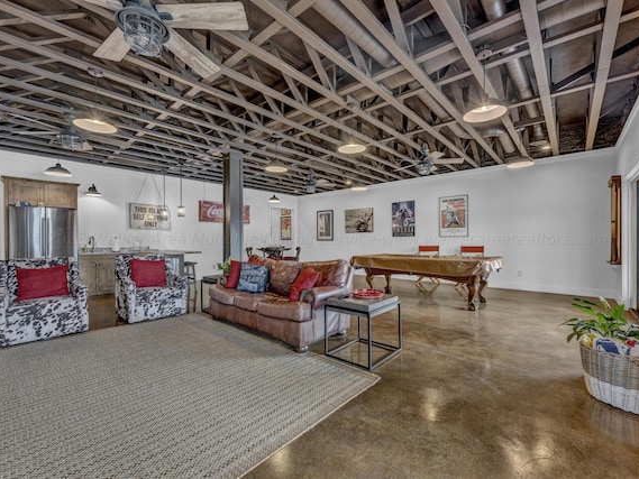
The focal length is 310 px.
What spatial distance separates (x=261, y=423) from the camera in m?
2.00

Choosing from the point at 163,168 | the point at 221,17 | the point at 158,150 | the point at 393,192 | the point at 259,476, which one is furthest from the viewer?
the point at 393,192

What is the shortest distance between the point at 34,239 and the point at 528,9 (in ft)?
26.0

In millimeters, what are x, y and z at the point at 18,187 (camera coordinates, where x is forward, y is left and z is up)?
(5906, 5658, 973)

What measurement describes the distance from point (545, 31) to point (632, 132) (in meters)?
2.82

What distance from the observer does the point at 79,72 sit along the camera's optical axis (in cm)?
346

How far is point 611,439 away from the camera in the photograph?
184 centimetres

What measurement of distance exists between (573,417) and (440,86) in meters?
3.27

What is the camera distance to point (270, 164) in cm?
634

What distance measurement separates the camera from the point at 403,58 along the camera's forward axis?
2.82 meters

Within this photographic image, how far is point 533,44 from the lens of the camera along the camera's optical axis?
8.78 ft

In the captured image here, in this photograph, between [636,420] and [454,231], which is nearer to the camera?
[636,420]

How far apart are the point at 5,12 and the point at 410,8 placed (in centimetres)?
329

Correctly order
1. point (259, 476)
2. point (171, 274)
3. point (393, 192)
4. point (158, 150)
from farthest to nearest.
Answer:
1. point (393, 192)
2. point (158, 150)
3. point (171, 274)
4. point (259, 476)

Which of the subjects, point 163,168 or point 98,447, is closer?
point 98,447

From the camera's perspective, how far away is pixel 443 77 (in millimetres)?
3399

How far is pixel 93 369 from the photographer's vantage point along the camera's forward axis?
9.13ft

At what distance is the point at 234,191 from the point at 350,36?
4.13 metres

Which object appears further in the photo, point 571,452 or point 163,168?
point 163,168

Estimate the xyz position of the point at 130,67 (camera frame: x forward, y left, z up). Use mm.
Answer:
(3455, 2076, 1894)

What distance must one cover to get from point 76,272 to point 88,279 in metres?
2.52

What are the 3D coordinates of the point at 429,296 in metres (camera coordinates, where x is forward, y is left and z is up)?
(6.15, -2.17, -1.13)

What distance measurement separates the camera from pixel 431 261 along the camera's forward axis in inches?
198
